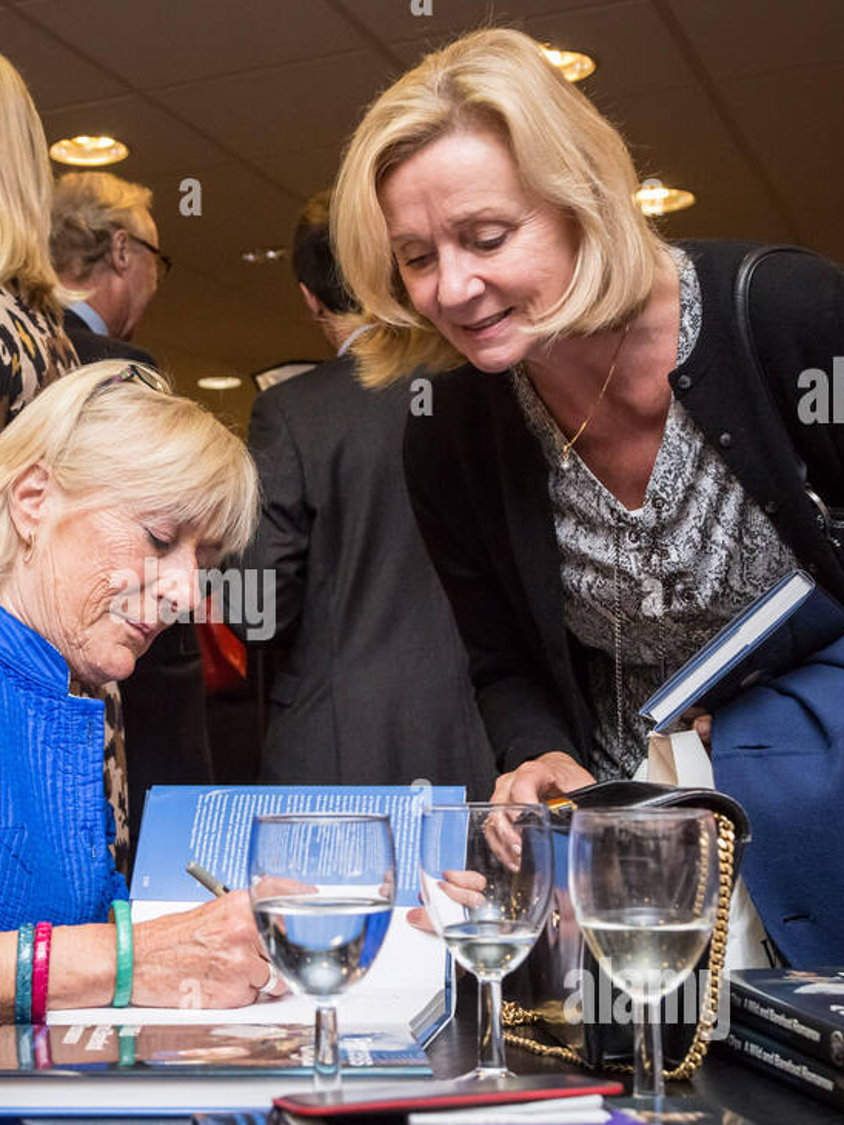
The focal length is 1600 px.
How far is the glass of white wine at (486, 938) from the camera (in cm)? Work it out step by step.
Edges: (486, 804), (486, 1073)
Actual size: about 16.2 cm
Size in pixels = 1073 - 804 = 269 px
Distance = focal length * actual size / size in pixels = 1600 * 16.2 / 269 = 96.4 cm
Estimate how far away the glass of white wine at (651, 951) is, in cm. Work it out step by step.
Edges: (643, 807), (643, 1098)
Actual size: about 16.2 cm
Size in pixels = 1098 - 807 = 291 px
Distance = focal length * actual size / size in pixels = 1600 * 16.2 / 291 = 89.1 cm
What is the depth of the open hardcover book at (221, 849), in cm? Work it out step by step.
Edges: (131, 904), (418, 904)
Actual size: about 22.9 cm
Size in pixels = 418 - 131 = 287 px
Distance = focal length * actual size / size in pixels = 1600 * 22.9 / 287 = 127.7 cm
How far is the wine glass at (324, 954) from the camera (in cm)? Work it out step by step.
Edges: (322, 812), (322, 1078)
Actual size: about 15.1 cm
Size in pixels = 1078 - 812 = 266 px
Distance = focal length * actual size / size in pixels = 1600 * 15.1 / 266 = 90.8 cm
